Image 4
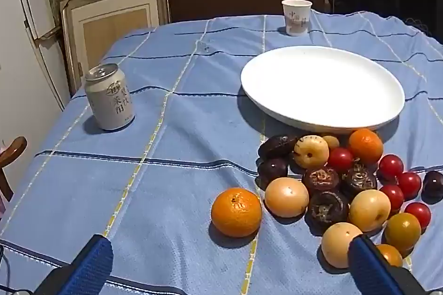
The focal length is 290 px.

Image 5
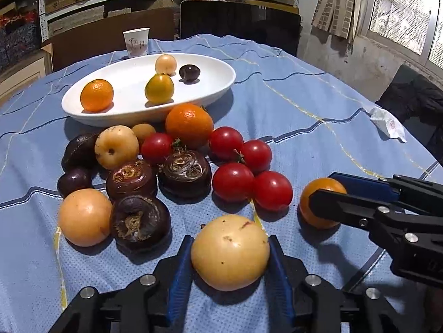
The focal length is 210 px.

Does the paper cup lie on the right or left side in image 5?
left

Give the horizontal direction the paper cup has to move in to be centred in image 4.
left

